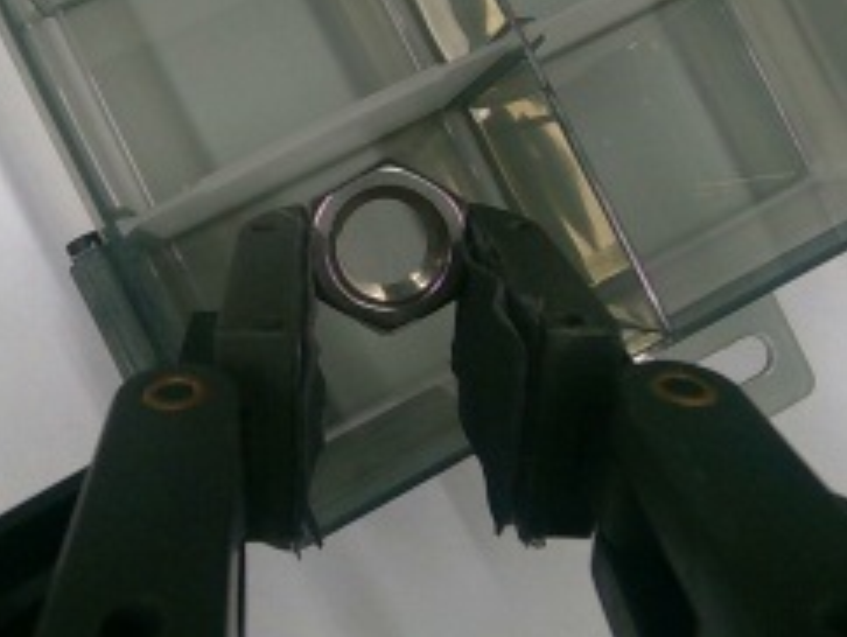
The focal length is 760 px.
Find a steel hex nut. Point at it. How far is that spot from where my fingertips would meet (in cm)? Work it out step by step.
Where the fingertips would meet: pixel (381, 264), depth ≈ 11.2 cm
Steel hex nut: pixel (386, 302), depth ≈ 9.7 cm
Forward = object depth − fingertip depth = 9.7 − 11.2 = -1.5 cm
Right of the fingertips ≈ 0.0 cm
Down from the fingertips ≈ 0.4 cm
Straight-line distance = √(forward² + right² + down²) = √((-1.5)² + 0.0² + 0.4²) = 1.6 cm
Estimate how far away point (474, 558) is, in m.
0.147
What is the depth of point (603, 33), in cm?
15.4
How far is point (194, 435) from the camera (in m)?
0.062
